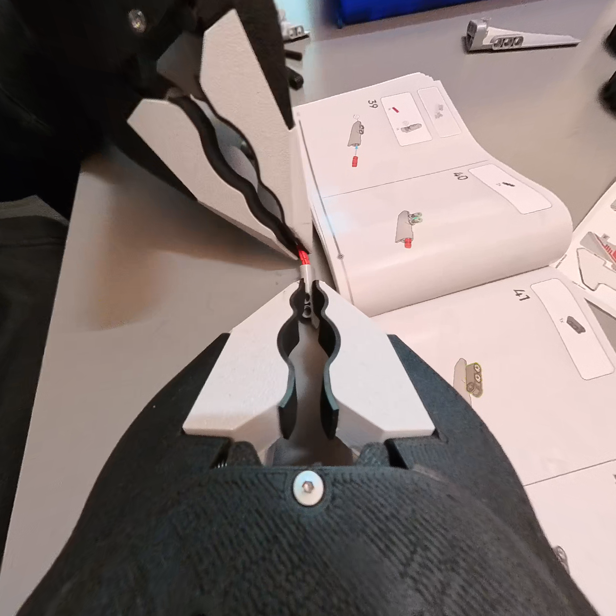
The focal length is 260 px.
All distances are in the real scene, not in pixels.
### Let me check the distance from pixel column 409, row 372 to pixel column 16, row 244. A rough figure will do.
28 cm or so.

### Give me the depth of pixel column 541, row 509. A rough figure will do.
12 cm from the camera.

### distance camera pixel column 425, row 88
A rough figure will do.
Depth: 21 cm.

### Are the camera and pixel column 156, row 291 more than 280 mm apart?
no

